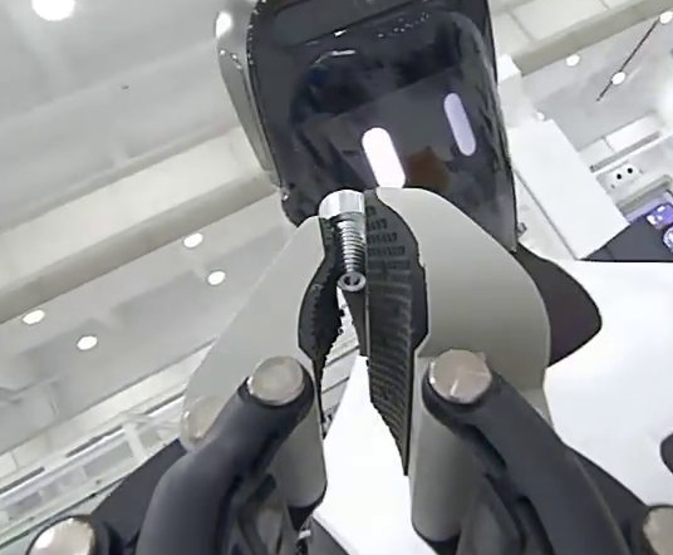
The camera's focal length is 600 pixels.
From this vantage point, how far off is point [481, 109]? -> ~0.344 m
For point [181, 96] and point [363, 93], whose distance to the camera is larger? -> point [181, 96]
Checking: how far is point [109, 212] from my camera right now? -> ~5.120 m
What distance is point [270, 294] from the camera at? -> ~0.108 m
Is it more than 0.6 m from the camera to point [276, 152]? -> nope
